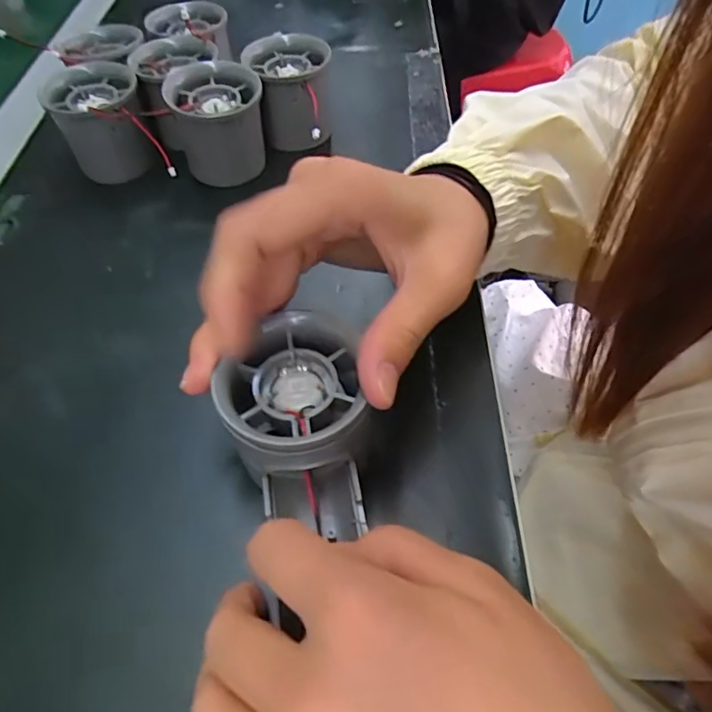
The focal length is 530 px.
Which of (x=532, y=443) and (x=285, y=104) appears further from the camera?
(x=532, y=443)

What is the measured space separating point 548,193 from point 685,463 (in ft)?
0.417

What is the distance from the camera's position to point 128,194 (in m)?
0.337

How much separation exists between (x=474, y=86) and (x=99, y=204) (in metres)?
0.828

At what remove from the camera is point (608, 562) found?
12.28 inches

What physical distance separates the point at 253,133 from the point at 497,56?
2.595 ft

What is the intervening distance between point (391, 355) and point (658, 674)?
0.248 m

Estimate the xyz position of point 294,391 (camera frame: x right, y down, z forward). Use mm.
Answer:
(-23, 13, 197)

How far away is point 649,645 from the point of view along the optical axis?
28.4 centimetres

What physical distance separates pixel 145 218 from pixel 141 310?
0.240ft

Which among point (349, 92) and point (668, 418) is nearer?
point (668, 418)

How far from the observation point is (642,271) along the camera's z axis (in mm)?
193

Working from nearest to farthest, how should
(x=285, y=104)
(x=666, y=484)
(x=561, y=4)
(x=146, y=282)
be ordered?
(x=666, y=484) < (x=146, y=282) < (x=285, y=104) < (x=561, y=4)

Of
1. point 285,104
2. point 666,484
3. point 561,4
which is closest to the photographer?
point 666,484

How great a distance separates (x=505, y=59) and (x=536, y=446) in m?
0.807

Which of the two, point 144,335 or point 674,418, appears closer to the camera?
point 674,418

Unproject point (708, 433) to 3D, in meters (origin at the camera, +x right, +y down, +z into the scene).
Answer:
(0.138, 0.030, 0.208)

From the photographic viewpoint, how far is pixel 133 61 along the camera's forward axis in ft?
1.102

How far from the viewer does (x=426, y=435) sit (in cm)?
24.3

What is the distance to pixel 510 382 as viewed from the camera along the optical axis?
456mm

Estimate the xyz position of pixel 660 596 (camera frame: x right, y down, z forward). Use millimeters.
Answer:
(164, 129, 285)

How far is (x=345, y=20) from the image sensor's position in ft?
1.584

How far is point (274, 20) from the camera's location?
1.710 ft
